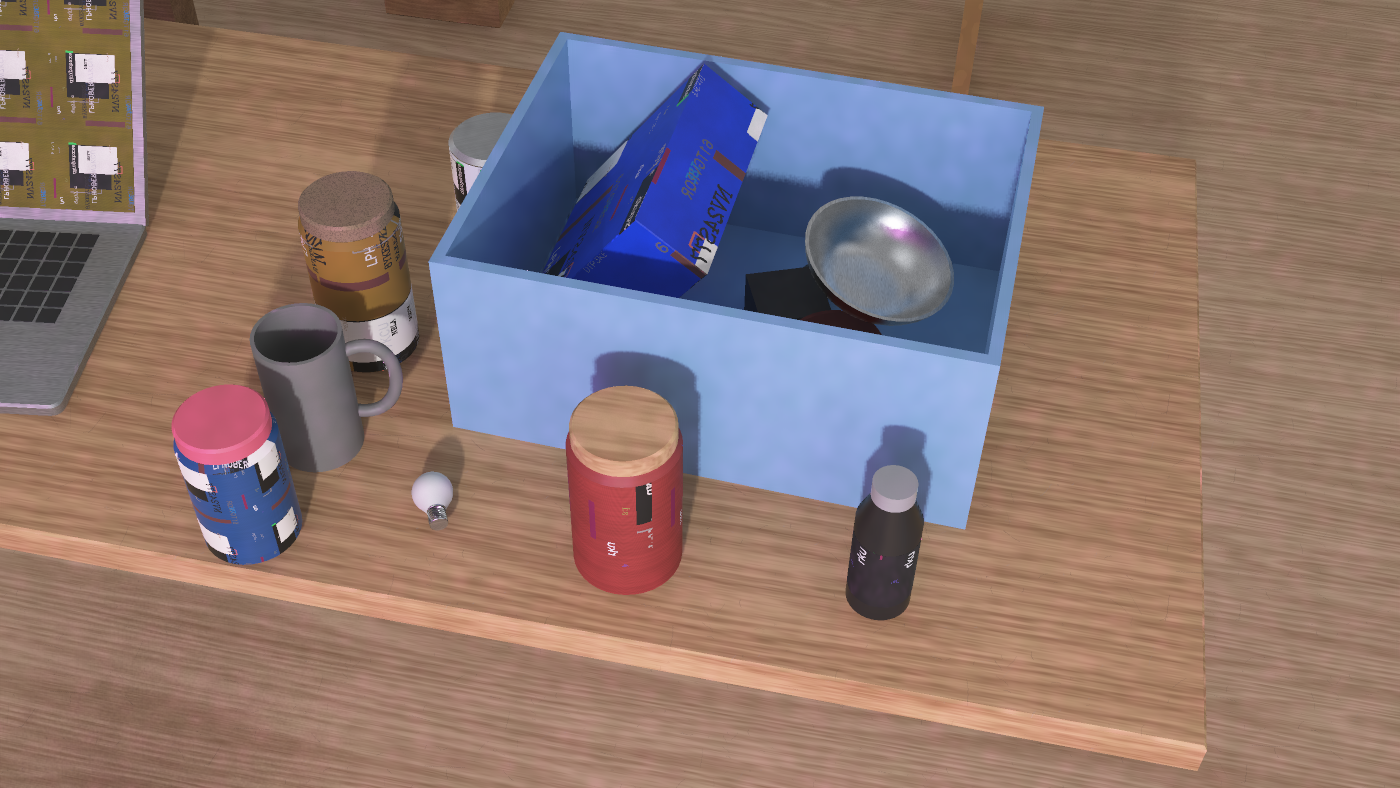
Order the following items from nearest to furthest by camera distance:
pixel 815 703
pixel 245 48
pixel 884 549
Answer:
1. pixel 884 549
2. pixel 245 48
3. pixel 815 703

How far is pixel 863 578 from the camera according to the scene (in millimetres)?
1059

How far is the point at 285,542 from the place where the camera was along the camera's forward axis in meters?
1.109

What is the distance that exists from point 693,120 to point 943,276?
231 mm

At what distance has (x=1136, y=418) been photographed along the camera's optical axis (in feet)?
4.014

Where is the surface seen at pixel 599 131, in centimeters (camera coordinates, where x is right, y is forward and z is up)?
(-8.7, 134.1, 22.7)

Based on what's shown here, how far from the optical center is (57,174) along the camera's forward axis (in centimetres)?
134.8

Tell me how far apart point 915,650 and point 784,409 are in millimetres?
191

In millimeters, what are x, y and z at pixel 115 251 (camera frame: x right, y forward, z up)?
(-501, 1328, 122)

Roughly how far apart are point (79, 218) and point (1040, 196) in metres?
0.856

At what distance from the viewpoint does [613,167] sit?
1290 mm

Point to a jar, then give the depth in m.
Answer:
[236, 474], 1.038 m

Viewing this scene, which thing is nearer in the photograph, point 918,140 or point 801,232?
point 918,140

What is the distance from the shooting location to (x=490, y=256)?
3.906 feet

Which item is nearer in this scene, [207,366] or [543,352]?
[543,352]

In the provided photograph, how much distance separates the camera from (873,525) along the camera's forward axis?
102.4 centimetres

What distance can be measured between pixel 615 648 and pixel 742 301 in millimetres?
356

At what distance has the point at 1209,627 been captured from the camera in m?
1.996

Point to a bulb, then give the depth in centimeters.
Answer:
[433,497], 112.6 centimeters
